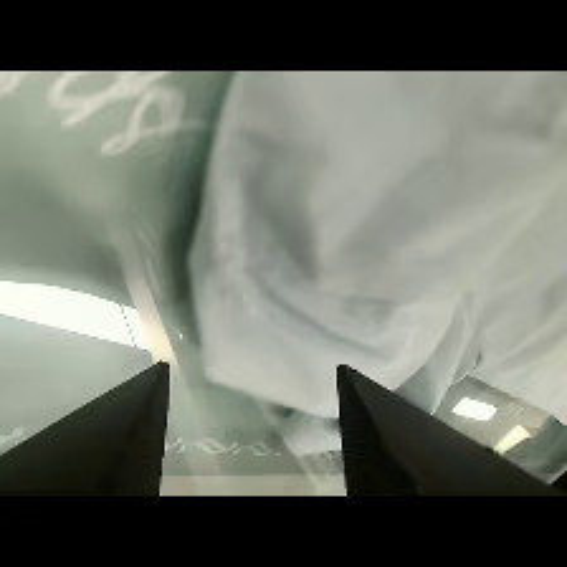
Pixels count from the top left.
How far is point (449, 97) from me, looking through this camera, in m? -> about 0.211 metres
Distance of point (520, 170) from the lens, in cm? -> about 27.0 centimetres
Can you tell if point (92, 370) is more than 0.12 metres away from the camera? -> yes
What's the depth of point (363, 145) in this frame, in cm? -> about 19.7 centimetres
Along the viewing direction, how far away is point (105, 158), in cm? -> about 14.5 centimetres
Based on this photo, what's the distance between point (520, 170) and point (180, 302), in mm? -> about 170 millimetres
